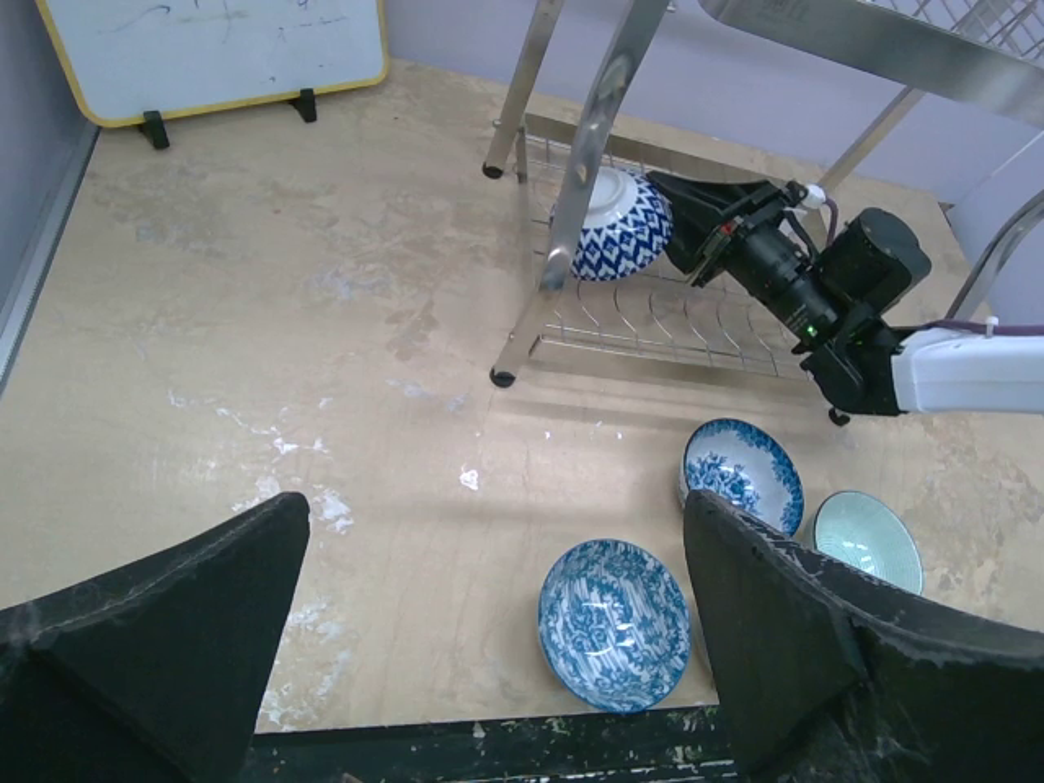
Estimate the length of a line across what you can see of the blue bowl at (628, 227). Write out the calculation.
Real size: about 9.4 cm
Opposite edges: (613, 280), (642, 176)
Apparent size = sqrt((642 - 613)^2 + (280 - 176)^2) = 108 px
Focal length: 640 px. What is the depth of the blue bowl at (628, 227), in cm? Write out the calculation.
Depth = focal length * real size / apparent size = 640 * 9.4 / 108 = 55.7 cm
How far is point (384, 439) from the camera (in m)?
0.518
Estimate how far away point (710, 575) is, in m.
0.125
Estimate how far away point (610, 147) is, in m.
0.728
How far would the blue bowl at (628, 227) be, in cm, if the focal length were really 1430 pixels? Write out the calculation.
Depth = focal length * real size / apparent size = 1430 * 9.4 / 108 = 124.5 cm
